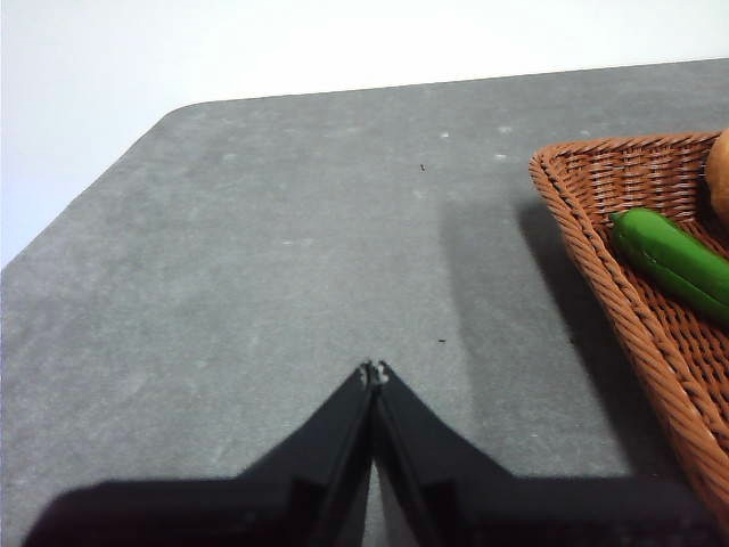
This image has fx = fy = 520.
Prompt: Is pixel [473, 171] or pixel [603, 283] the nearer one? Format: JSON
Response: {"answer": "pixel [603, 283]"}

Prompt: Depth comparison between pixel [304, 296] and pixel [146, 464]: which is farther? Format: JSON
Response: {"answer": "pixel [304, 296]"}

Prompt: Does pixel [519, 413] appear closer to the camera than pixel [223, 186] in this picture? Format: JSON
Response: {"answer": true}

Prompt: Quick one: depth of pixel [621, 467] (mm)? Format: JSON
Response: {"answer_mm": 229}

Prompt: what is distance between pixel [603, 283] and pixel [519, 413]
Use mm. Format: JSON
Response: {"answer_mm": 75}

